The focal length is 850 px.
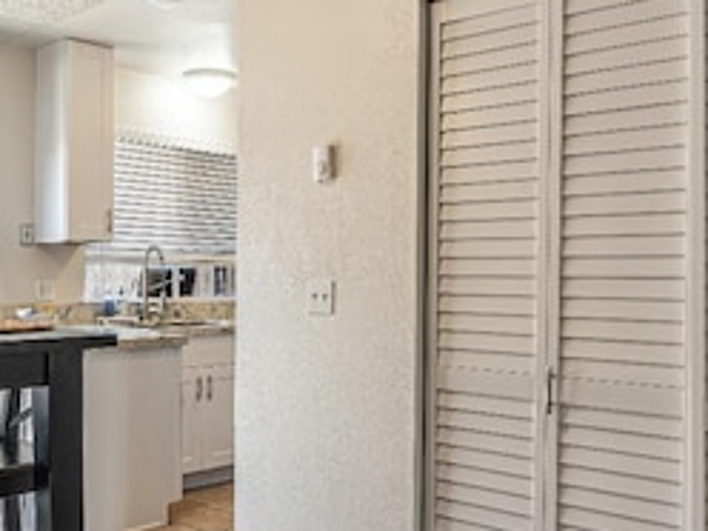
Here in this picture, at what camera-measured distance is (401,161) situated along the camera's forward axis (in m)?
2.69

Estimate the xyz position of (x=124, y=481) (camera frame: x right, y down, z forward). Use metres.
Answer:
(-1.07, 0.99, 3.82)

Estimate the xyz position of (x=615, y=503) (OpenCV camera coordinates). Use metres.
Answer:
(0.65, 0.61, 2.32)

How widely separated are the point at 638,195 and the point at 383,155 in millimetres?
773

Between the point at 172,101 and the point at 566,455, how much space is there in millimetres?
3652

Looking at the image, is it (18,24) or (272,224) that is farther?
(18,24)

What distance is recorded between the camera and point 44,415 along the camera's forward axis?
6.02ft

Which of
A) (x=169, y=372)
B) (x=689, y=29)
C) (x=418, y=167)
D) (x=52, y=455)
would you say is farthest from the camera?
(x=169, y=372)

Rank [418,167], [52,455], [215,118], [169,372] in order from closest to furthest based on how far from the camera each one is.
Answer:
[52,455] < [418,167] < [169,372] < [215,118]

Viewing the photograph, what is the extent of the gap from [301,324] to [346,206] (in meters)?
0.44

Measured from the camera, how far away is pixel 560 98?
7.93ft

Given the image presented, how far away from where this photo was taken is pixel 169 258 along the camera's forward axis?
17.5 feet

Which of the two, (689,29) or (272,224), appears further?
(272,224)

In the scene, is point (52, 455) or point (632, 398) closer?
point (52, 455)

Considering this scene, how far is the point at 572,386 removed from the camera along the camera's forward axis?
2393 millimetres

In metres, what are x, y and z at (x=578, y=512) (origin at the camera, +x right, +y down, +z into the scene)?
(0.58, 0.66, 2.38)

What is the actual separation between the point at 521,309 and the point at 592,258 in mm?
249

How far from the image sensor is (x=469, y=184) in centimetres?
260

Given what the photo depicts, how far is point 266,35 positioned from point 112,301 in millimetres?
2471

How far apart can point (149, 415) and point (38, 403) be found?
2133 mm

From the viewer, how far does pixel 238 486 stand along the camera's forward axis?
311cm

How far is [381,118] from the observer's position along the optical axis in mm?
2740

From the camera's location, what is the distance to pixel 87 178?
4.54m
